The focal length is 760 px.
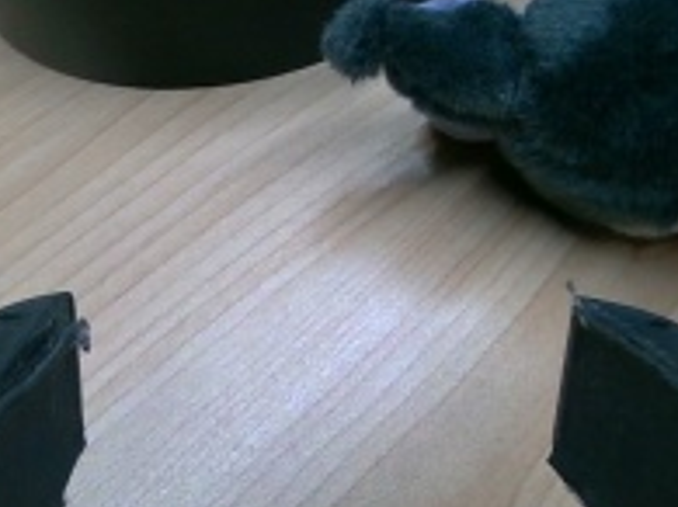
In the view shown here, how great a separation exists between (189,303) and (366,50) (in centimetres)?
6.4

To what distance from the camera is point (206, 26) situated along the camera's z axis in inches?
7.63

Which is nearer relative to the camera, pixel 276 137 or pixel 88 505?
pixel 88 505

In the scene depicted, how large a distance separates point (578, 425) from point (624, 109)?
73 mm

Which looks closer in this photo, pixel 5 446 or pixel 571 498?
pixel 5 446

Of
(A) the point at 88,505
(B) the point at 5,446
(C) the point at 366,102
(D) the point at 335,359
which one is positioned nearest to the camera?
(B) the point at 5,446

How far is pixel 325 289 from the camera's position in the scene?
0.162 m

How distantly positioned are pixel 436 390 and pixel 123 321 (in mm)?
66

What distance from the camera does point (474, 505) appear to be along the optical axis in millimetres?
133

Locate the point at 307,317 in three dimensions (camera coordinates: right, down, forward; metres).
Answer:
(-0.007, 0.014, 0.158)

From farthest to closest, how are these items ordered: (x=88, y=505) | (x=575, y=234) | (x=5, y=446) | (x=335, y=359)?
(x=575, y=234) > (x=335, y=359) > (x=88, y=505) > (x=5, y=446)

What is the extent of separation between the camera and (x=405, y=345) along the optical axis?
154mm

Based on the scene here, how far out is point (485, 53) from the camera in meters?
0.157

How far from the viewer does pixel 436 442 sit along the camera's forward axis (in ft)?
0.461

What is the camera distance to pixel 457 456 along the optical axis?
139mm

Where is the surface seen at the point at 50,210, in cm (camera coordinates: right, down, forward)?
(-7.0, -1.1, 17.7)

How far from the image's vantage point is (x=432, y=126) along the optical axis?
0.195m

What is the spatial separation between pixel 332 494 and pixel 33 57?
15.5cm

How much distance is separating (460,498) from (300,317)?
0.048 m

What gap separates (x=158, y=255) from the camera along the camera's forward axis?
0.168 meters

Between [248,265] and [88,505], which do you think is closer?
[88,505]

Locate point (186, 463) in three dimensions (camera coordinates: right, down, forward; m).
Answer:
(-0.029, 0.039, 0.136)
